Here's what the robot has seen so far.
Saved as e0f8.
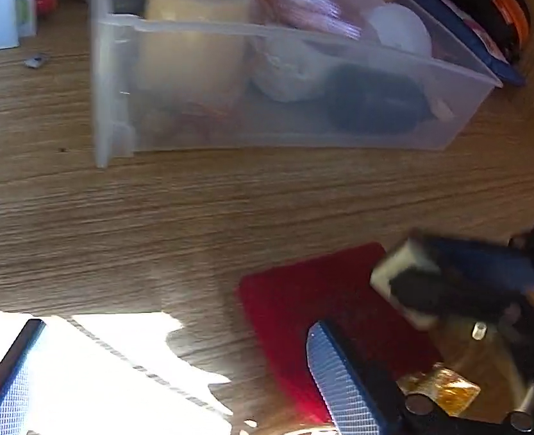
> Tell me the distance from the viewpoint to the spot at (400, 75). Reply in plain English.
The camera sees the spot at (400, 75) at a depth of 20.1 centimeters.
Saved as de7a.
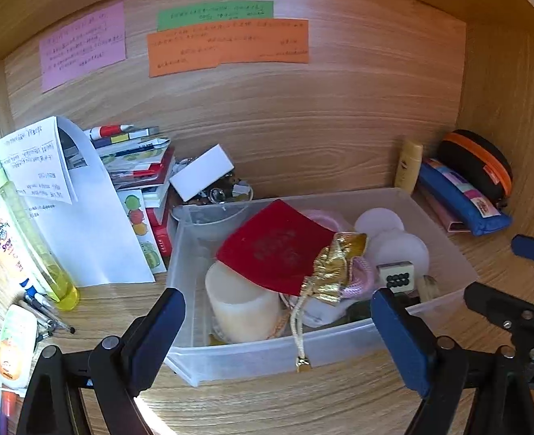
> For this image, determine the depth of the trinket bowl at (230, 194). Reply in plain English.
From the lens, the trinket bowl at (230, 194) is about 28.3 centimeters away.
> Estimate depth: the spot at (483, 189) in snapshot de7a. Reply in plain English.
Looking through the camera, the spot at (483, 189) in snapshot de7a is about 26.8 centimeters away.
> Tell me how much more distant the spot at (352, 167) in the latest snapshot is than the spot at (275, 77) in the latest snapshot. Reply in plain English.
The additional distance from the camera to the spot at (352, 167) in the latest snapshot, beyond the spot at (275, 77) in the latest snapshot, is 9.3 centimeters.
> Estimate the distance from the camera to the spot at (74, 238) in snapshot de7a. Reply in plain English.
The spot at (74, 238) in snapshot de7a is at a depth of 22.2 centimeters.
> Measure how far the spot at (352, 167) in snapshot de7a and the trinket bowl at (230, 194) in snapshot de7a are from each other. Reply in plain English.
Between the spot at (352, 167) in snapshot de7a and the trinket bowl at (230, 194) in snapshot de7a, the distance is 21.1 centimeters.
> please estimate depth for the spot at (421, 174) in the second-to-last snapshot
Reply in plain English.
The spot at (421, 174) in the second-to-last snapshot is at a depth of 24.7 centimeters.
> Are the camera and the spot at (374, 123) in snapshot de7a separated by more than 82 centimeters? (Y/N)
N
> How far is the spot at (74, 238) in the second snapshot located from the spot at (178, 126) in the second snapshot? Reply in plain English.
The spot at (74, 238) in the second snapshot and the spot at (178, 126) in the second snapshot sit about 19.3 centimeters from each other.
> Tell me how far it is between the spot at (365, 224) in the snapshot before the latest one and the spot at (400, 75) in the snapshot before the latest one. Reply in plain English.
A straight line from the spot at (365, 224) in the snapshot before the latest one to the spot at (400, 75) in the snapshot before the latest one would be 8.4 centimeters long.
